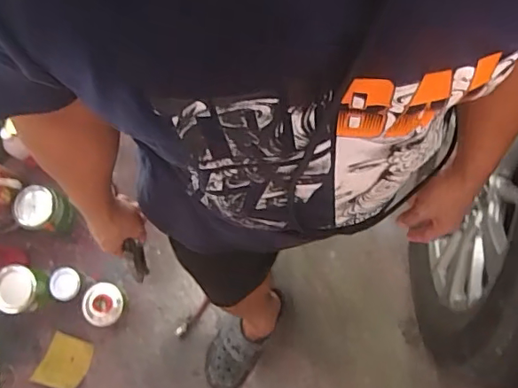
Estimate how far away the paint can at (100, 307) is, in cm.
128.9
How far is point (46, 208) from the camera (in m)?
1.26
